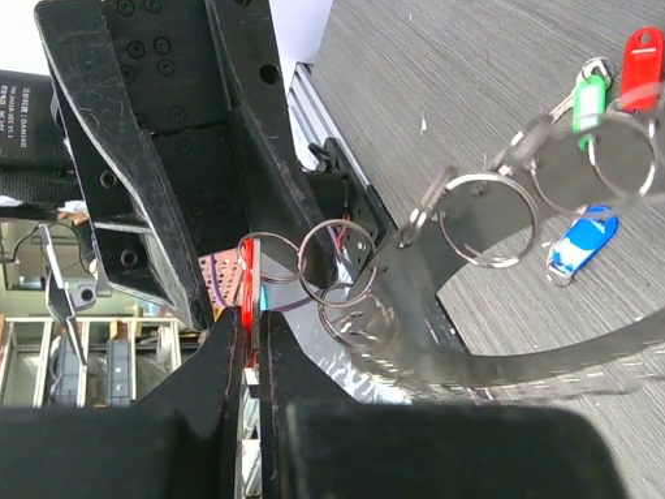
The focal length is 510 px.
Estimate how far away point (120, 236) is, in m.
0.191
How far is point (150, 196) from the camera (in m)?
0.147
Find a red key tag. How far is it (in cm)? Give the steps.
Pixel: (646, 46)
Endpoints: (639, 109), (646, 27)
Apparent size = sqrt((646 - 639)**2 + (109 - 27)**2) = 82 px
True size ~ 4.3 cm
Depth = focal length * true size / apparent size = 510 * 4.3 / 82 = 26.7 cm
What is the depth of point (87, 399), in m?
3.841
